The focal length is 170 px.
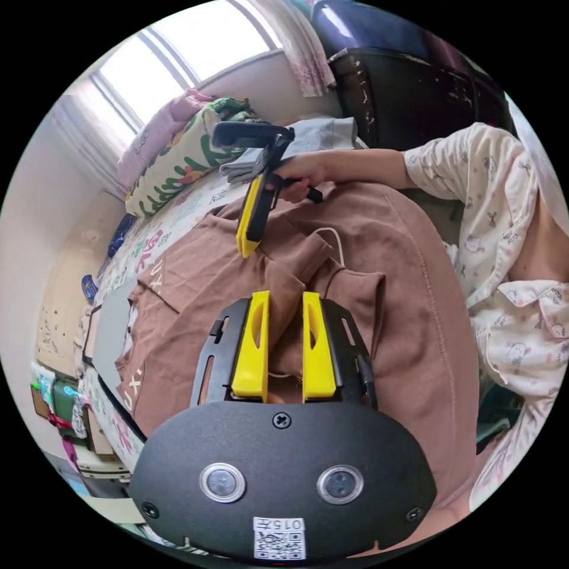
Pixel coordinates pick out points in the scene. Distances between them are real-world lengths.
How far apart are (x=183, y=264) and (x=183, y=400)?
0.371 metres

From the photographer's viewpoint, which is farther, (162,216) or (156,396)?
(162,216)

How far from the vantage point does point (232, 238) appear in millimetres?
373

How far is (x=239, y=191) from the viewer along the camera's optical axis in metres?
0.547

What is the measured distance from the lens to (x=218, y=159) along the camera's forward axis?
0.762 m

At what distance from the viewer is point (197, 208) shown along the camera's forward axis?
0.634m

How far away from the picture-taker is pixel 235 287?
0.305 meters

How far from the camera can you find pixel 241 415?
4.7 centimetres

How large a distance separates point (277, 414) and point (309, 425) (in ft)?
0.038

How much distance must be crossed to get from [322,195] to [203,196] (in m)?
0.666

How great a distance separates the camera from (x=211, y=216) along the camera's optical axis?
0.459 metres

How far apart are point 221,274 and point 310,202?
23.9cm

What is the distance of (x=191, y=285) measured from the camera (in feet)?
1.234

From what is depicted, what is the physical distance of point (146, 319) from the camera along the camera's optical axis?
1.394ft

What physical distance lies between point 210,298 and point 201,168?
1005 mm

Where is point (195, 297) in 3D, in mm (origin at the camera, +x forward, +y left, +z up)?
(337, 206, -15)

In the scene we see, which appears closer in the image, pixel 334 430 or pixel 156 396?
pixel 334 430

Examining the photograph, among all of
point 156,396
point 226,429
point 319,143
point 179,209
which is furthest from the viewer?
point 179,209

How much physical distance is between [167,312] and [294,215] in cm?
41.2

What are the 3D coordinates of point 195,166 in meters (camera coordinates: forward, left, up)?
(0.766, 0.571, 0.776)

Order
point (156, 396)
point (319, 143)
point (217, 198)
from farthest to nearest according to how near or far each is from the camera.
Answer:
point (217, 198) → point (319, 143) → point (156, 396)

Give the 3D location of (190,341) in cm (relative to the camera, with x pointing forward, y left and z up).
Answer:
(30.1, 20.1, -10.4)
